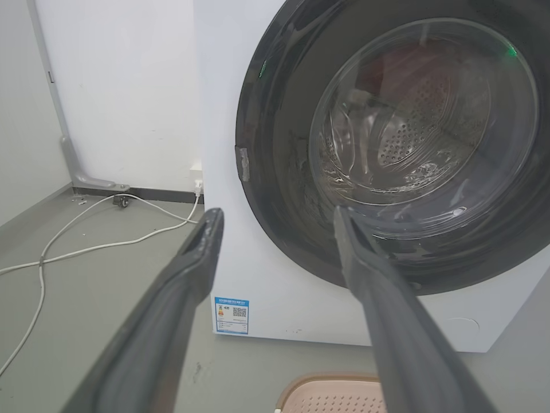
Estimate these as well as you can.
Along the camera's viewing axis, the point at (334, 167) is 0.453 m out.
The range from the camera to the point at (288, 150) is 0.391 m.
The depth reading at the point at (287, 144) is 0.386 m.
